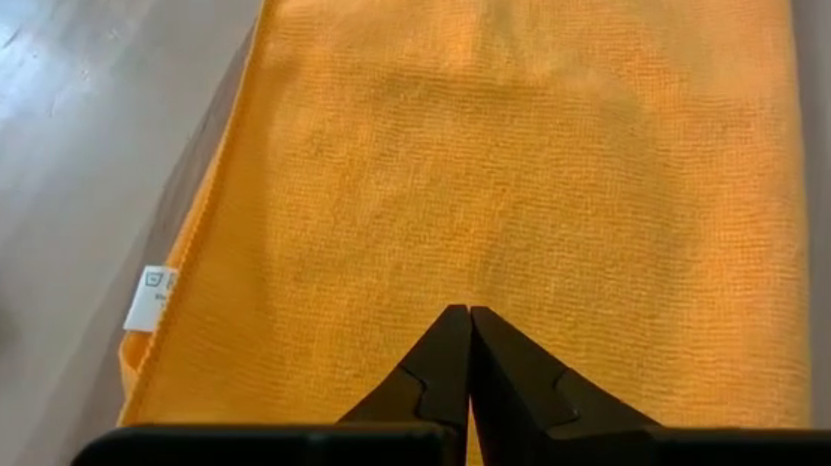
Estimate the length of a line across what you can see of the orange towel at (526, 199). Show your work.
True size ≈ 20.1 cm
Endpoints: (198, 199), (801, 199)
Size in the image = 801 - 198 = 603 px
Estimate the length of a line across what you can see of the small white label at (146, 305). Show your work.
True size ≈ 2.2 cm
Endpoints: (137, 329), (163, 266)
Size in the image = √((163 - 137)² + (329 - 266)²) = 68 px
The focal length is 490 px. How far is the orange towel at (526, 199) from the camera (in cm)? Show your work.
Distance from the camera = focal length · true size / size in the image = 490 · 20.1 / 603 = 16.3 cm
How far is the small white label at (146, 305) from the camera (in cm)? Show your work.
Distance from the camera = focal length · true size / size in the image = 490 · 2.2 / 68 = 15.9 cm
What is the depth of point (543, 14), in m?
0.188
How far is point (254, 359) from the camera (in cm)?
15.0
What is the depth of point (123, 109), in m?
0.183
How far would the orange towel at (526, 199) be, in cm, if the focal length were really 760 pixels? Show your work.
Distance from the camera = focal length · true size / size in the image = 760 · 20.1 / 603 = 25.3 cm
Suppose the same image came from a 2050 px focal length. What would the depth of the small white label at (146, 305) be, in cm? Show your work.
Distance from the camera = focal length · true size / size in the image = 2050 · 2.2 / 68 = 66.3 cm
